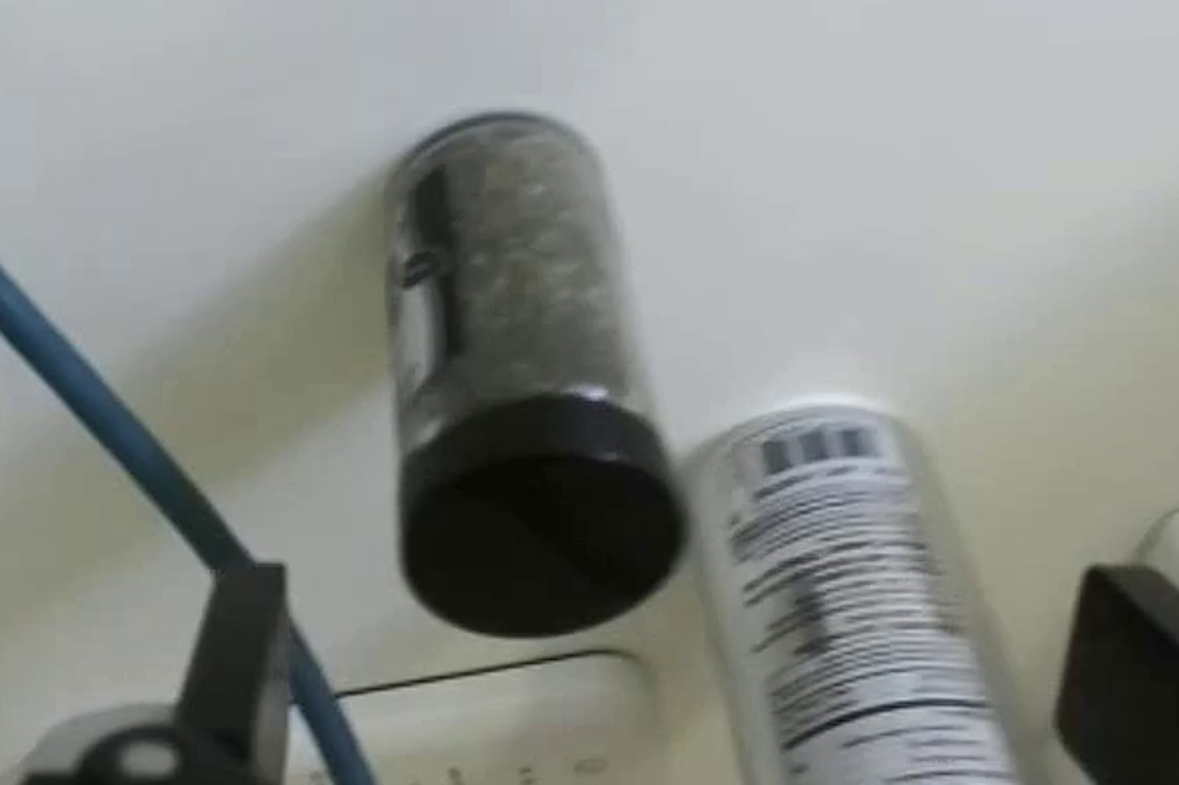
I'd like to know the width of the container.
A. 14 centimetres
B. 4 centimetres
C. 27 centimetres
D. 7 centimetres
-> B
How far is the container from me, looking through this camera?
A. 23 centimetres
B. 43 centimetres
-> A
